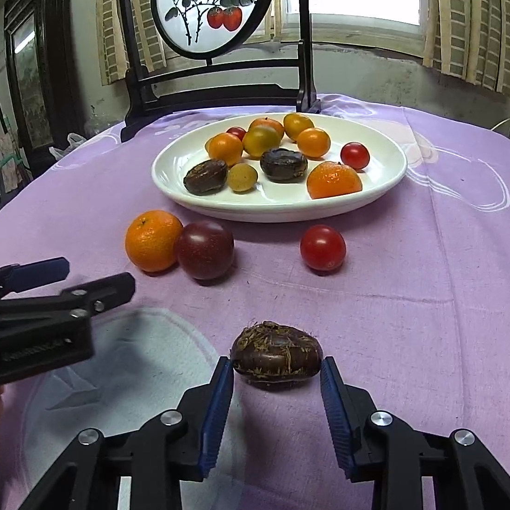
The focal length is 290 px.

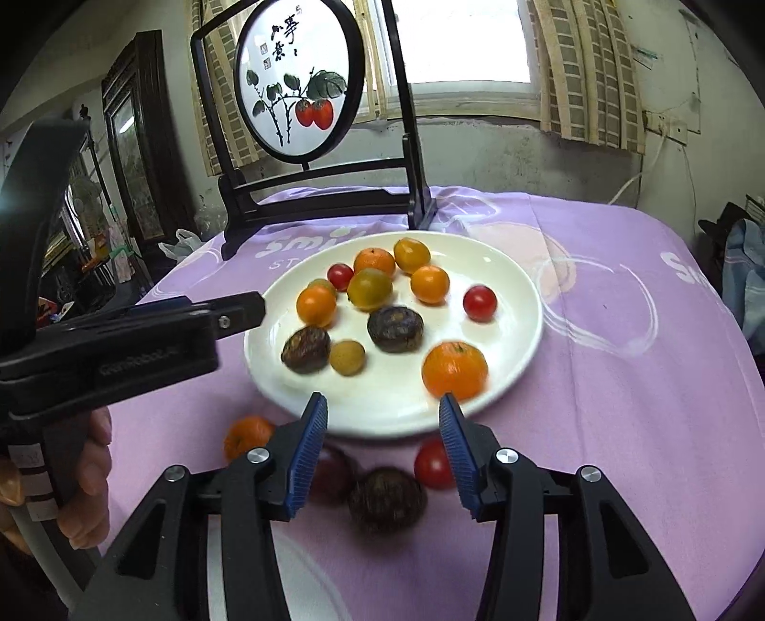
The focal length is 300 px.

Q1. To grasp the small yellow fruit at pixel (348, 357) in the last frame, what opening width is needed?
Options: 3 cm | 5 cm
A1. 3 cm

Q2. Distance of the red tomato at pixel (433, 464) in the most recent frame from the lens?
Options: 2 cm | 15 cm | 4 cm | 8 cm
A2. 15 cm

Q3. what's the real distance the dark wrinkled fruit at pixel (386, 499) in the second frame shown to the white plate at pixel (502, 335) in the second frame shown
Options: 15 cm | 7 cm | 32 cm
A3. 15 cm

